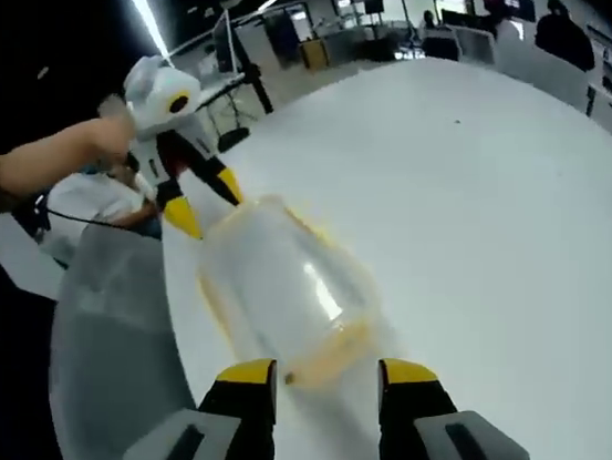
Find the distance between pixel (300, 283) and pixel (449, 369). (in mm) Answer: Approx. 176 millimeters
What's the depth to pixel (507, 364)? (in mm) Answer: Approx. 120 millimeters
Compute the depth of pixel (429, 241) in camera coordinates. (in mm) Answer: Approx. 227 millimeters
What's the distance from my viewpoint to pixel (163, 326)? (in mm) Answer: Approx. 295 millimeters
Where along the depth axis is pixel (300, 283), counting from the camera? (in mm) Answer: Approx. 253 millimeters
